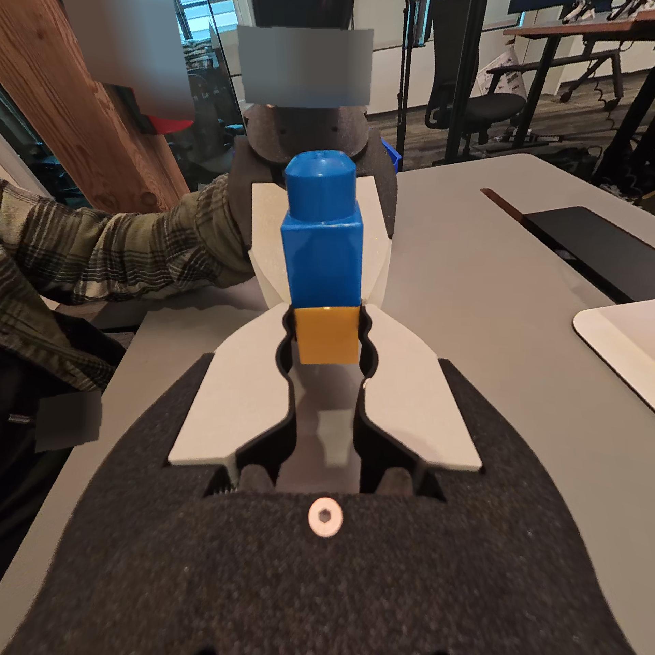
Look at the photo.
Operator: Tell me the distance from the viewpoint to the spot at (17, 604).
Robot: about 7.5 inches
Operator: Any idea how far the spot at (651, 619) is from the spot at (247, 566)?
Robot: about 10.0 inches
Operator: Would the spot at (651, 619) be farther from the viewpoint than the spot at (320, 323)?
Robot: yes
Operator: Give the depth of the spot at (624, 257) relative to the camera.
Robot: about 13.9 inches
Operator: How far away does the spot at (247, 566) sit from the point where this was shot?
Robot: about 1.7 inches
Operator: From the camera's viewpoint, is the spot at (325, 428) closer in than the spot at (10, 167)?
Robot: yes
